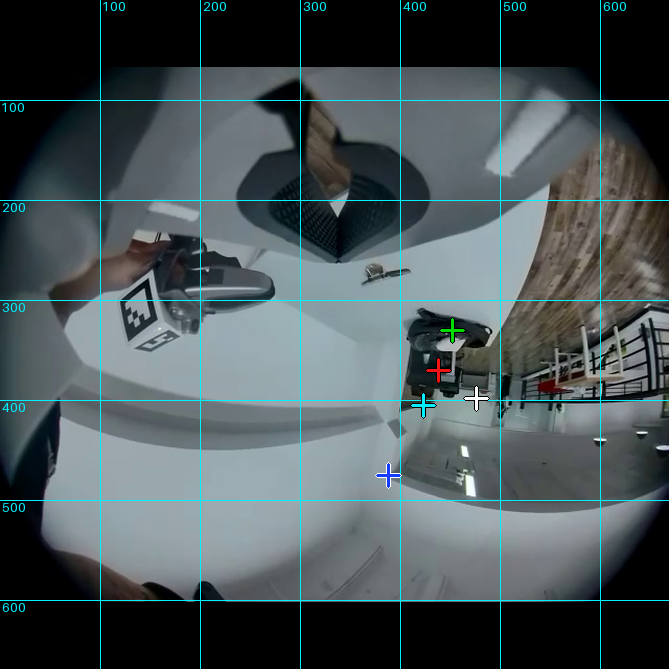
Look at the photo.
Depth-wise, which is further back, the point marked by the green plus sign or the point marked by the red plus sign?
The point marked by the red plus sign is the more distant one.

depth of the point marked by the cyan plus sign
It's about 3.68 m away.

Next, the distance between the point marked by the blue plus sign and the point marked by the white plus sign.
Just about 4.79 m.

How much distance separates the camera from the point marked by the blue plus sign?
Depth: 1.44 m.

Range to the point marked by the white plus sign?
Somewhere near 4.07 m.

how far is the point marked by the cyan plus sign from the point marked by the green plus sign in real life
Close to 4.02 m.

